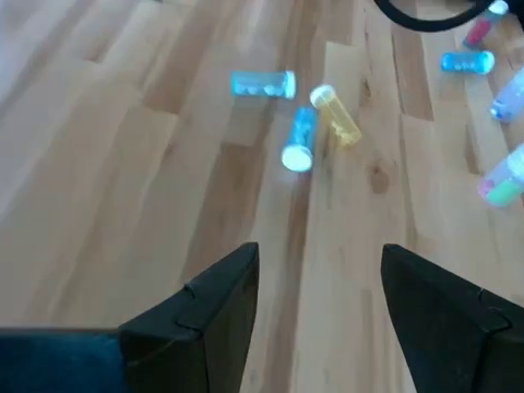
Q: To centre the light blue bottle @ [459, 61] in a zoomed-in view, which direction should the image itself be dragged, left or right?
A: Left
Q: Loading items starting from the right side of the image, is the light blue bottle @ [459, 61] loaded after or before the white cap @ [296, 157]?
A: Before
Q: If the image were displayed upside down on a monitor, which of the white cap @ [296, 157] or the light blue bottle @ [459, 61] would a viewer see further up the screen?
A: The white cap
